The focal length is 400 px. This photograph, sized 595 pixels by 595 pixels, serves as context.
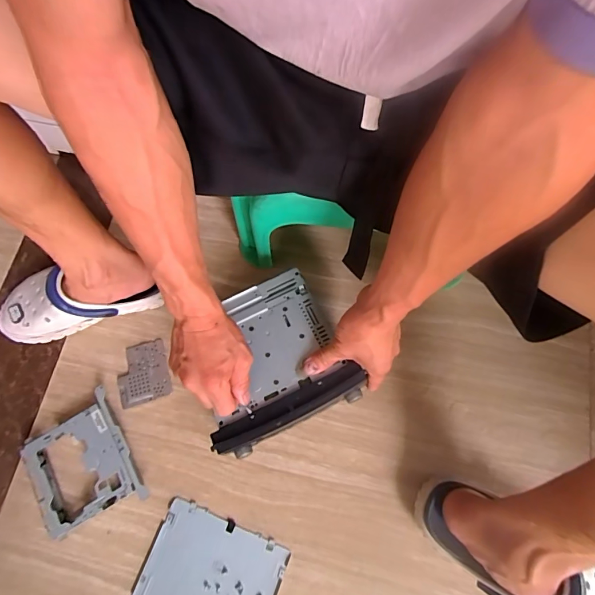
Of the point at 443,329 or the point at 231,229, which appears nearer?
the point at 443,329

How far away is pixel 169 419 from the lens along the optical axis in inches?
23.23

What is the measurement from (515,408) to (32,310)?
0.703 metres

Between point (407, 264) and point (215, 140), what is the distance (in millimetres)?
200

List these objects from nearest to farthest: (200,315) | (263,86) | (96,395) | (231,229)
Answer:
1. (263,86)
2. (200,315)
3. (96,395)
4. (231,229)

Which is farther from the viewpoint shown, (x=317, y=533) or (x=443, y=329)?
(x=443, y=329)

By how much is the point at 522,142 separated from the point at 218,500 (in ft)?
1.793

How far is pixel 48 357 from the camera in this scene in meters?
0.625

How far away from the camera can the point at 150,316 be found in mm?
648

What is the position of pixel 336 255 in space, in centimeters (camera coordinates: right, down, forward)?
(6.1, -6.7, 63.9)

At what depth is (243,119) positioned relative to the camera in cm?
34.5

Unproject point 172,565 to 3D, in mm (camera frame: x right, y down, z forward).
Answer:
(-164, 352, 529)

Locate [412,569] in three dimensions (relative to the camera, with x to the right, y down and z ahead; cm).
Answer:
(14.7, 34.7, 51.5)

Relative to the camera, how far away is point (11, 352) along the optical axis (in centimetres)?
62.1

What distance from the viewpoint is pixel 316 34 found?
0.844 ft

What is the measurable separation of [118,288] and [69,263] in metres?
0.076

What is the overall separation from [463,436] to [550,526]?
0.668ft

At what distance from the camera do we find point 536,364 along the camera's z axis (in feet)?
1.908

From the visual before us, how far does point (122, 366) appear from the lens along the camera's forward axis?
0.619m

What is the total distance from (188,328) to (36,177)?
221 mm

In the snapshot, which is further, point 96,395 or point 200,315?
point 96,395

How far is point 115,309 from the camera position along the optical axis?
0.593m

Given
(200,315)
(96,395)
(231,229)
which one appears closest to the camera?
(200,315)
